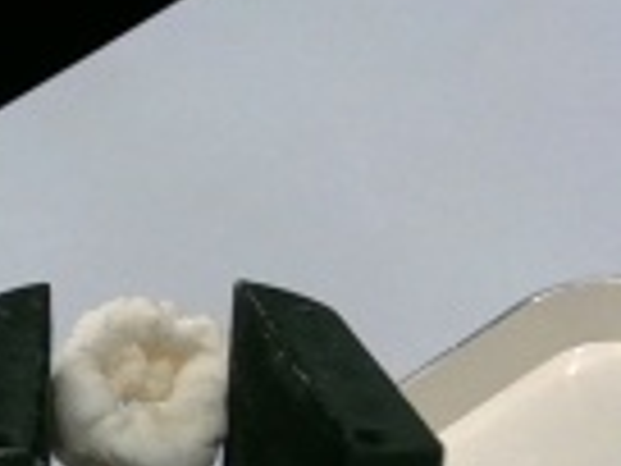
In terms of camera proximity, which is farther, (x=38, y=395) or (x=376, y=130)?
(x=376, y=130)

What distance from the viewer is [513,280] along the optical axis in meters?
0.327

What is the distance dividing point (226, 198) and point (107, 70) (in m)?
0.162

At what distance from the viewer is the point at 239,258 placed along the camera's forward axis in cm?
37.3

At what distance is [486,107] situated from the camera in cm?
40.1

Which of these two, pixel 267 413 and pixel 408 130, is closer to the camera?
pixel 267 413

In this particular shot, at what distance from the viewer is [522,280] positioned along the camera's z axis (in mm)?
326

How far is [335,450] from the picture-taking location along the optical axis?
0.077 metres

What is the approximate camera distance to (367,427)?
0.255 feet

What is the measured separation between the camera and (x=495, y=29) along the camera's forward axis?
0.443 meters

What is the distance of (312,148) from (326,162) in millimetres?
13

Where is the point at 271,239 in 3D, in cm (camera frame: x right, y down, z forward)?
(-1.5, 0.3, 37.6)

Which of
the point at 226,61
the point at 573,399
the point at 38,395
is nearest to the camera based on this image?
the point at 38,395

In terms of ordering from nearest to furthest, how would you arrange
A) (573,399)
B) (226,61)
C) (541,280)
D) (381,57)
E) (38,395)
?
(38,395)
(573,399)
(541,280)
(381,57)
(226,61)

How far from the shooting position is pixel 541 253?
0.333 m

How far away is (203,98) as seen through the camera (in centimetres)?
47.4

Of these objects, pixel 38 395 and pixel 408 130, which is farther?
pixel 408 130

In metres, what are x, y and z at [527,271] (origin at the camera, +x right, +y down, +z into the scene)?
(0.063, 0.013, 0.329)

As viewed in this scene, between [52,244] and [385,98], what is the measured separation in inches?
5.89

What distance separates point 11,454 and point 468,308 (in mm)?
260

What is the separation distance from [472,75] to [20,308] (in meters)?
0.337

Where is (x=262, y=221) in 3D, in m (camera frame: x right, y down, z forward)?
(-0.019, -0.004, 0.386)
